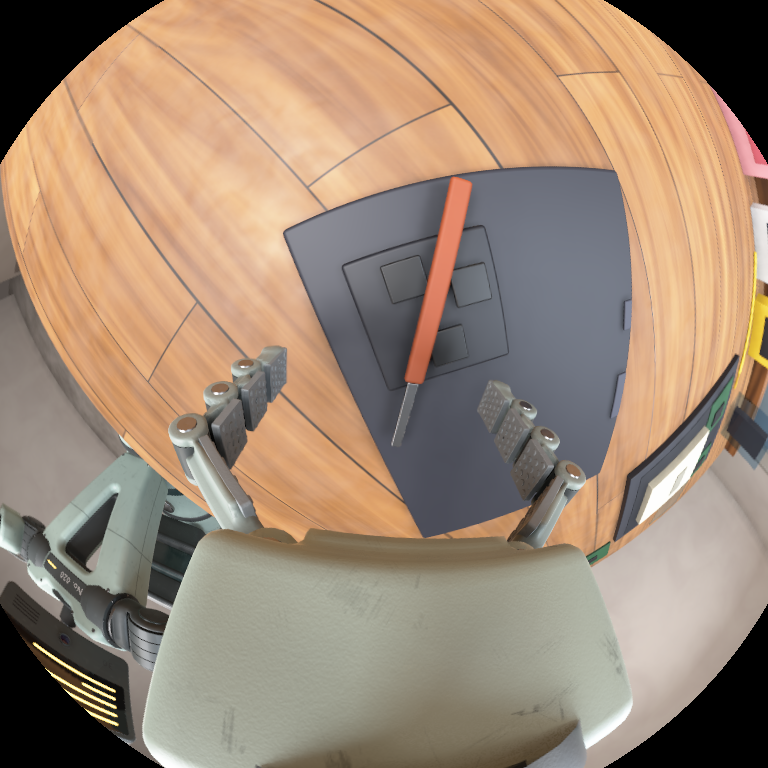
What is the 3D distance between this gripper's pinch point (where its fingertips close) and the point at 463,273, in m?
0.08

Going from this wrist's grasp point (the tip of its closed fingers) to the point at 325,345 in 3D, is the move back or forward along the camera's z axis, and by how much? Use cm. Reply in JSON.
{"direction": "forward", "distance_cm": 4.3}

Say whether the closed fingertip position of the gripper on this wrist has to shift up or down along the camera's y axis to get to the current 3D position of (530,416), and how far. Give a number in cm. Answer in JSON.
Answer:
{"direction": "down", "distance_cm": 1.9}

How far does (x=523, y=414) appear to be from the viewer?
11.9cm

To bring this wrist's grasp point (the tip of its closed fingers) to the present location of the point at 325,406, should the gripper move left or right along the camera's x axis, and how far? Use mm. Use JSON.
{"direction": "left", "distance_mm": 51}

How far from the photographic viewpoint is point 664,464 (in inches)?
11.82

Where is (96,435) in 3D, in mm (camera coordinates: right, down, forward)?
(-2335, 418, 1222)

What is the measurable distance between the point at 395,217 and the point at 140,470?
2.182ft

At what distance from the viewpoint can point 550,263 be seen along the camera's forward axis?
156 millimetres

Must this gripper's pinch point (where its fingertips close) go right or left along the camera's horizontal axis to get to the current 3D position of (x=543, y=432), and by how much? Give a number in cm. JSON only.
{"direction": "right", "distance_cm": 7.0}

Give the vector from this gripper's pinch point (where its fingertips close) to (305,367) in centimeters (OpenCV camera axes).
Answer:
(-6.3, -1.1, 5.1)

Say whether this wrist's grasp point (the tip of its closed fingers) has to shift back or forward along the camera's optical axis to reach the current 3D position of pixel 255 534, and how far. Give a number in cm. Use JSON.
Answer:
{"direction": "back", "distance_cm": 10.1}

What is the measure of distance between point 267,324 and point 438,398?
0.14 metres

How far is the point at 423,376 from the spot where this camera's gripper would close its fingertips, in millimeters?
40

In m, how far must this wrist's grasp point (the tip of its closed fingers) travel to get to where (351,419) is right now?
0.09

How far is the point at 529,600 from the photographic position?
31mm

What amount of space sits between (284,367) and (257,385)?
3.5cm

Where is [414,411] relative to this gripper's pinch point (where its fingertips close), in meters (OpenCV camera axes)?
(0.022, 0.024, 0.065)

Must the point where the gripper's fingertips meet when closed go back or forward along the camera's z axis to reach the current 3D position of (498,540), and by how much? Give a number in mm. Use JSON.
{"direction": "back", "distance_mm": 101}

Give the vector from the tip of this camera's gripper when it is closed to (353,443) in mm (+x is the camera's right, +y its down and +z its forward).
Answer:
(-30, 57, 90)
